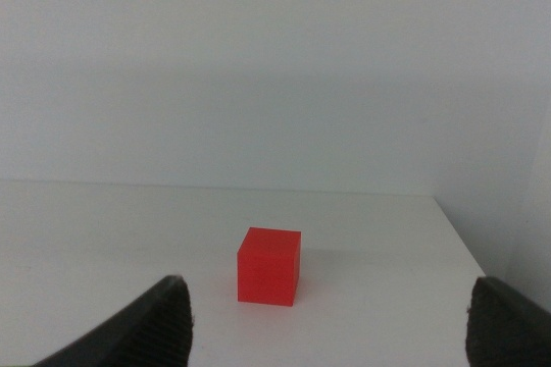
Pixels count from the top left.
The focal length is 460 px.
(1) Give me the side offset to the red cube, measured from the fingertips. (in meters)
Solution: 0.042 metres to the left
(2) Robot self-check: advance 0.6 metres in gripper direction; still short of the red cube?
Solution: no
